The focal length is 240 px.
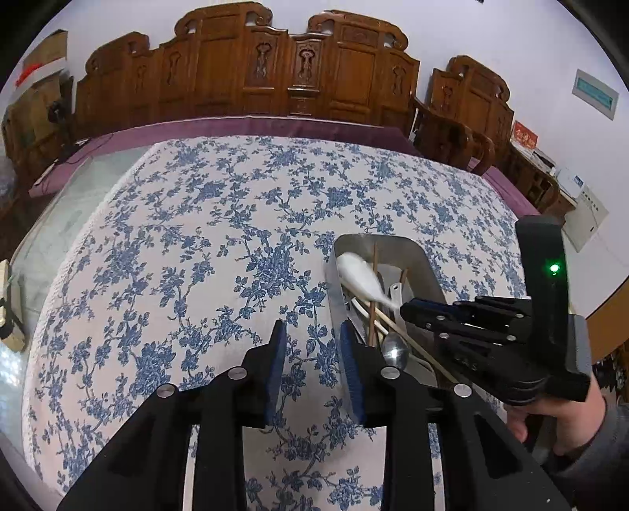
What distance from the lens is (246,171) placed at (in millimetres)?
440

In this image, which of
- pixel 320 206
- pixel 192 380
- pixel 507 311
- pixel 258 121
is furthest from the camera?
pixel 258 121

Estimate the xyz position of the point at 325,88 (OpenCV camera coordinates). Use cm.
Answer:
(5.8, -89.5, 96.7)

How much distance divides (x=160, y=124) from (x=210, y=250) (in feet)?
3.767

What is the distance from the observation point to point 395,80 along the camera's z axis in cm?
93.9

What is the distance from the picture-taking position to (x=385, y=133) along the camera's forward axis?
1035 millimetres

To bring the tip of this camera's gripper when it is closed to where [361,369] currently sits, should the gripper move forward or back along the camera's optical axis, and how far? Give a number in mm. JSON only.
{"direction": "back", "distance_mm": 43}

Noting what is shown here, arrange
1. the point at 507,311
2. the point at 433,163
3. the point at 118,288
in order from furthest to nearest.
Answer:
the point at 433,163
the point at 118,288
the point at 507,311

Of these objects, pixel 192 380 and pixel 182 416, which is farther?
pixel 192 380

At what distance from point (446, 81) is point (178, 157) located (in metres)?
1.421

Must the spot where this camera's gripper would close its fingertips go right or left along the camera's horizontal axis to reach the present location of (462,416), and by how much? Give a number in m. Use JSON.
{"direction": "right", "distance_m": 0.047}

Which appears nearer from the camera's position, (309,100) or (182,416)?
(182,416)

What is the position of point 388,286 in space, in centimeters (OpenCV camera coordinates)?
(9.8, 2.5, 30.8)

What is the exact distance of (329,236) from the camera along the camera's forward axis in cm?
35.3

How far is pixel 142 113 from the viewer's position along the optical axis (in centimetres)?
88.0

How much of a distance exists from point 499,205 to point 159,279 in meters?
0.846

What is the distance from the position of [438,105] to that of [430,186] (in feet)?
3.233

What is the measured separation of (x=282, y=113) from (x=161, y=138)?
1.952 feet

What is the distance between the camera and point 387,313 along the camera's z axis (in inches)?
10.36

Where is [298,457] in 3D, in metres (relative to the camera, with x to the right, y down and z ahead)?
(-0.014, 0.175, 0.172)

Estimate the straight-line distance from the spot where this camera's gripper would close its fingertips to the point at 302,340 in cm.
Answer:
12.7

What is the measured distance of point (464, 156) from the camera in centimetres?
68.5

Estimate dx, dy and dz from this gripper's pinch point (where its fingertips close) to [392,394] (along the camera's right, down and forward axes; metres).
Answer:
(0.028, 0.009, -0.058)

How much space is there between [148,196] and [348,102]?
1081 mm

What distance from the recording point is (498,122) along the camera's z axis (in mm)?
1022

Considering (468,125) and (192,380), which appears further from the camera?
(468,125)

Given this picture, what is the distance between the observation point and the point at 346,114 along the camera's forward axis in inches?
41.58
